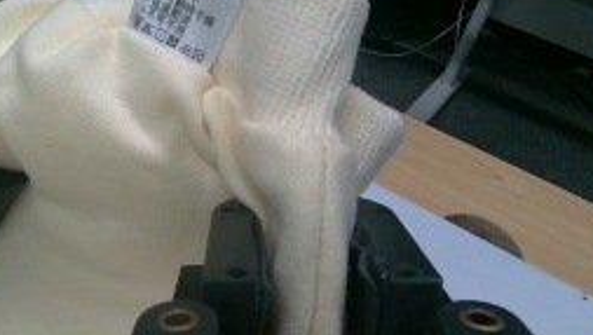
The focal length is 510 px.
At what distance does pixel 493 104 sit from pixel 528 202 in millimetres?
1410

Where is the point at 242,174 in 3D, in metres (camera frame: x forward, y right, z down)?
(0.085, -0.009, 0.001)

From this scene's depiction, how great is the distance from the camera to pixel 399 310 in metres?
0.07

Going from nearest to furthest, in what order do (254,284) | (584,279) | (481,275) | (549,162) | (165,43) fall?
(254,284) → (165,43) → (481,275) → (584,279) → (549,162)

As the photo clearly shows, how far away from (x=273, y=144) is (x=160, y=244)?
0.121 ft

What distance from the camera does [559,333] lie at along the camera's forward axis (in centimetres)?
22.0

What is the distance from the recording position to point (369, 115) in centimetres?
8.9

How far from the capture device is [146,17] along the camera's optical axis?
8.9 cm

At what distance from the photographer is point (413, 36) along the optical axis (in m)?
1.69

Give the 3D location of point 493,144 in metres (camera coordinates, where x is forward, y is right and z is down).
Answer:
(1.478, 0.544, -0.062)

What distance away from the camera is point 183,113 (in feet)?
0.28

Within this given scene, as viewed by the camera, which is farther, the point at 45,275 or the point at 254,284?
the point at 45,275

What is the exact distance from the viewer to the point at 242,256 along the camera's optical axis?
73 millimetres

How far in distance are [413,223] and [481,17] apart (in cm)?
135.8

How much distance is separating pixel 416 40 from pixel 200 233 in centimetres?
168.1

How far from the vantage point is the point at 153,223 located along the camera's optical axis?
97 millimetres

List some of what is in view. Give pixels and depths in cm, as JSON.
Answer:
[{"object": "white care label", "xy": [188, 3], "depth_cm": 8.9}]

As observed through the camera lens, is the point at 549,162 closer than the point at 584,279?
No
